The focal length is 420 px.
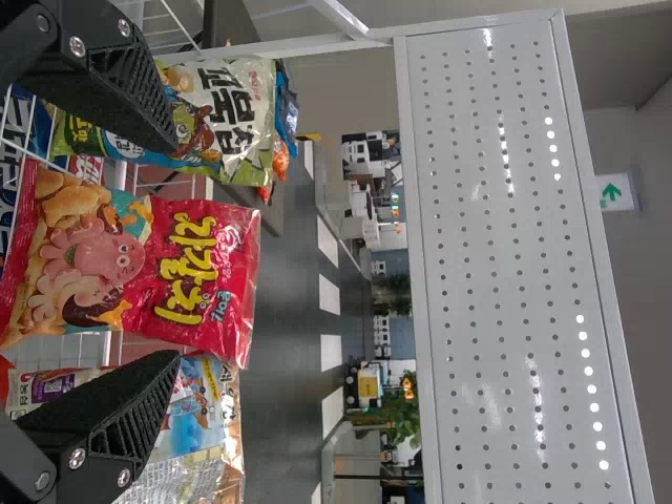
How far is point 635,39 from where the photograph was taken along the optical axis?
178.8 centimetres

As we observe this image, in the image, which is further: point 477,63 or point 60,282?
point 477,63

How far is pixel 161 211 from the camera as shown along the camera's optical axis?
1.342ft

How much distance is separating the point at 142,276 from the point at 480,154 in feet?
1.180

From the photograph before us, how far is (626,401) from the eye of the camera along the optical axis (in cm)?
37.2

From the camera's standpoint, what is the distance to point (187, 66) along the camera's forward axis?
1.527 feet

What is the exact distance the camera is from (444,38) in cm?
47.7

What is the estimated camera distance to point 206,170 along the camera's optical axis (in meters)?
0.475

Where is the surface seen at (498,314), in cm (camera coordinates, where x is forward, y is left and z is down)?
(40.4, -15.4, 6.4)

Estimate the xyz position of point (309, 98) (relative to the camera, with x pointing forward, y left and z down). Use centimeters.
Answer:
(222.9, 17.0, -81.9)

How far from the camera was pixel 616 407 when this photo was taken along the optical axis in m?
0.371

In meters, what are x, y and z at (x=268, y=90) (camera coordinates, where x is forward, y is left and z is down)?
(0.507, 0.089, -0.195)

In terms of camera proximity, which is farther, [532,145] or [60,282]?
[532,145]

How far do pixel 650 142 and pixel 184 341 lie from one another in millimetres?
2609

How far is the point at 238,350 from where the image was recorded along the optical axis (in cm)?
41.8

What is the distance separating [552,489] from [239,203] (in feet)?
4.023

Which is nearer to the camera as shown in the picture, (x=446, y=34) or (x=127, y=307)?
(x=127, y=307)

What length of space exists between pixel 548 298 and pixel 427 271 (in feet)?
0.387

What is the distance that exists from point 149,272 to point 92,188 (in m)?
0.096

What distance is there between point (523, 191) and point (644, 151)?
2363 millimetres

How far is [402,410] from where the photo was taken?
24.360 feet
